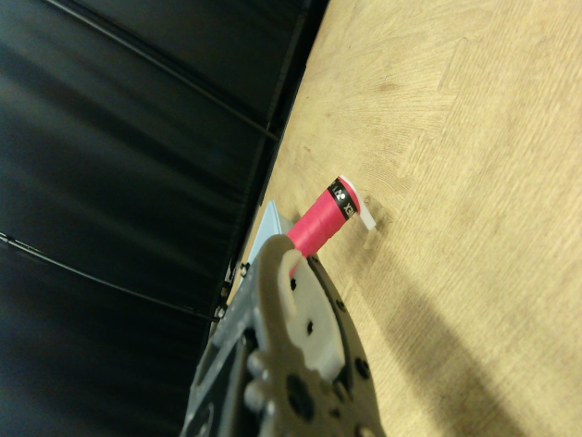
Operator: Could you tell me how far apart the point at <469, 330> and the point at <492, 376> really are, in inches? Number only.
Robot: 0.7
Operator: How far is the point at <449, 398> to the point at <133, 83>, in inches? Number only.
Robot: 28.2
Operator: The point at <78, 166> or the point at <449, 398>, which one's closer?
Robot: point at <449, 398>
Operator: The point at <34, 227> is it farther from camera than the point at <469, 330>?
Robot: Yes.
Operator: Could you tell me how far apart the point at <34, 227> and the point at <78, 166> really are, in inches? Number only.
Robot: 7.4
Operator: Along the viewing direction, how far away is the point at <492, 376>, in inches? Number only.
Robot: 4.6
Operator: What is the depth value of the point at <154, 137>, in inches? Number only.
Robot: 23.9
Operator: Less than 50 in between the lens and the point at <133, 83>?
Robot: Yes.
